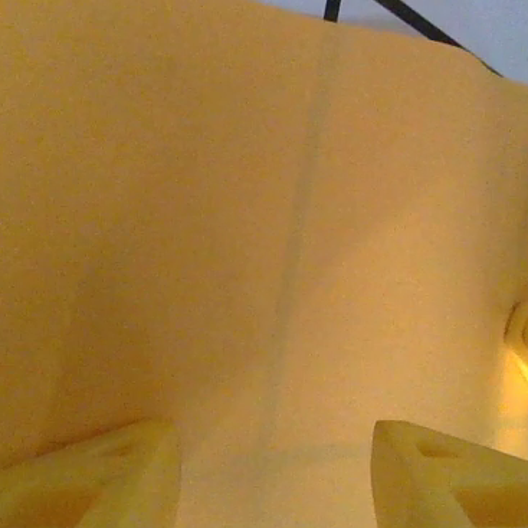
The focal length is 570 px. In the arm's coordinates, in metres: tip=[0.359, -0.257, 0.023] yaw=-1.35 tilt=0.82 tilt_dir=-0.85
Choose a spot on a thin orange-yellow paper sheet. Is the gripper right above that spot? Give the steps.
Thin orange-yellow paper sheet: at (121, 192)
Going straight down, the gripper lands at: (220, 421)
Gap right in the picture ≈ -0.018 m
Gap up in the picture ≈ 0.042 m
Picture right, in the arm's axes = (cos(yaw), sin(yaw)) = (cos(-1.35), sin(-1.35)) = (0.219, -0.976)
Picture up, in the arm's axes = (-sin(yaw), cos(yaw)) = (0.976, 0.219)
Move = gap right × picture right + gap up × picture up = -0.018 × (0.219, -0.976) + 0.042 × (0.976, 0.219) = (0.037, 0.027) m
New position = tip + move = (0.359, -0.257) + (0.037, 0.027) = (0.396, -0.230) m
Distance to move = √(0.037² + 0.027²) = 0.046 m
Lined up (within 0.02 m)? 0.046 ≥ 0.02, so no
